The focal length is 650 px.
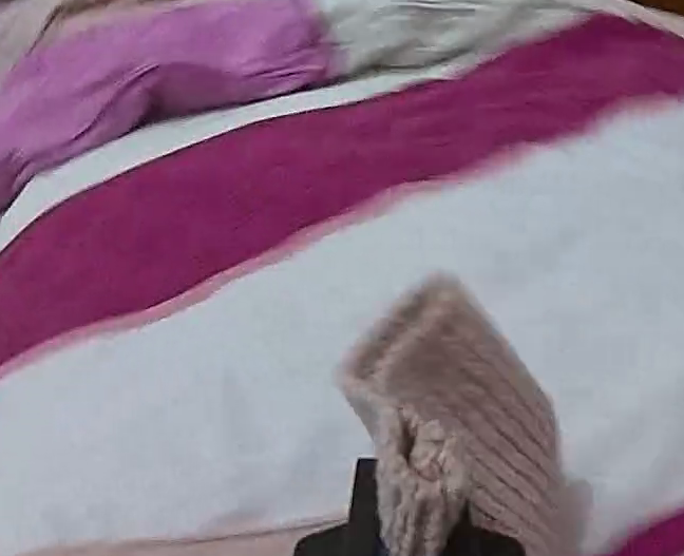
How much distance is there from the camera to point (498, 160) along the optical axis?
0.325 m

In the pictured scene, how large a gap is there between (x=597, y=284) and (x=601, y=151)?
0.351 ft

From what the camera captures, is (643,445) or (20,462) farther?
(20,462)

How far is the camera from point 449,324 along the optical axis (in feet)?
0.450

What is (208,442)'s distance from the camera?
0.230 metres

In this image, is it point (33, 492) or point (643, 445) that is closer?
point (643, 445)

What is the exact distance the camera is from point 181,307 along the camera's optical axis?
0.301m

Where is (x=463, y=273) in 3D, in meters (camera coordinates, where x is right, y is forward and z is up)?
(0.049, 0.260, 0.002)

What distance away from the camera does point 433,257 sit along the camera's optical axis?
273mm

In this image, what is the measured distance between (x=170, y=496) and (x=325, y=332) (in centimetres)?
8.8

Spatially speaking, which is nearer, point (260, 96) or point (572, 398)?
point (572, 398)

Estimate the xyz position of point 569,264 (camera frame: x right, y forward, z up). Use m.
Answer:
(0.090, 0.246, 0.006)

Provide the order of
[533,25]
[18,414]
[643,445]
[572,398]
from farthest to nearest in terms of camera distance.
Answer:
[533,25]
[18,414]
[572,398]
[643,445]

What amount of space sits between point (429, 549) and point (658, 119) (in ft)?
1.019

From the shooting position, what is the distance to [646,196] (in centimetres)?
26.6

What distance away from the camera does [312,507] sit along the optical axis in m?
0.196

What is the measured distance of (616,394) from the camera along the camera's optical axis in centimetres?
19.2

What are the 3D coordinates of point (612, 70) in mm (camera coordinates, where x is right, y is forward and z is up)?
(179, 393, 143)

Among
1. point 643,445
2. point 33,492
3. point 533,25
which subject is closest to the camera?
point 643,445

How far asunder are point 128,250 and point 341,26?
265 mm

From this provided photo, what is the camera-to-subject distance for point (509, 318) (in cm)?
23.3

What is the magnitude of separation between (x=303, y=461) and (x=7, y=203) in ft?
1.477

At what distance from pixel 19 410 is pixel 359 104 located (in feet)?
1.001
